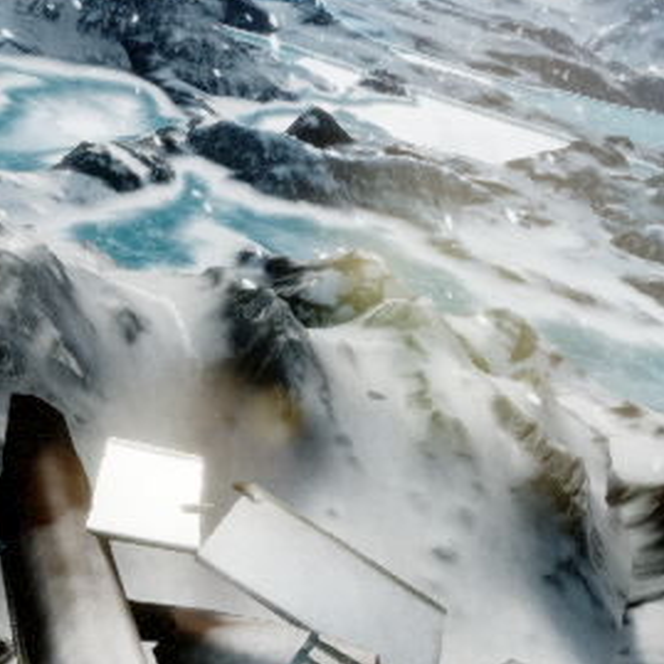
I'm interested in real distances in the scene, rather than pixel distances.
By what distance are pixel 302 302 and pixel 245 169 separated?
3.59 metres

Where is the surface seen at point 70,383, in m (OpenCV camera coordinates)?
(-1.00, 0.21, 3.00)

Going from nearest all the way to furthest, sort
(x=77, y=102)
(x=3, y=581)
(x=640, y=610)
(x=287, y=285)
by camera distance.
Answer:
(x=3, y=581) → (x=640, y=610) → (x=287, y=285) → (x=77, y=102)

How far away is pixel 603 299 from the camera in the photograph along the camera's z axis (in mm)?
9092

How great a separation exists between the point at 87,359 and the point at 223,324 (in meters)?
0.82

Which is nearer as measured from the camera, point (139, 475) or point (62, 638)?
point (62, 638)

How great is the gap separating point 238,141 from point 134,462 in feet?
24.9

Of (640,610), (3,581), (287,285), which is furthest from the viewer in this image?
(287,285)

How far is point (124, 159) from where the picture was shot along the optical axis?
8.08 meters

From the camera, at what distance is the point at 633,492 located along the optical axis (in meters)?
4.20

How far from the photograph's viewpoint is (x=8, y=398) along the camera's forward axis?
9.04 feet

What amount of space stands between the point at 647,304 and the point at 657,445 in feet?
15.9

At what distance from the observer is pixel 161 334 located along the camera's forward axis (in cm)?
366

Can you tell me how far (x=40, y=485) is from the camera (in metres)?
2.26

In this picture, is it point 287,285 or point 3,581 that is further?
point 287,285

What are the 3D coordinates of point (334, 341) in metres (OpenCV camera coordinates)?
(0.01, 0.07, 4.14)

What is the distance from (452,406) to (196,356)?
1299mm

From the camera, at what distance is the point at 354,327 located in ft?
15.6

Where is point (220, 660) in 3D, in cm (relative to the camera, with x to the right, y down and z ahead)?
(-28, 84, 194)

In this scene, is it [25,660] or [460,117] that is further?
[460,117]

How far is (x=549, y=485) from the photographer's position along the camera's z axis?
358 cm

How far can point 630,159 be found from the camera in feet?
65.6

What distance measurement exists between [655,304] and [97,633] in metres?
9.07
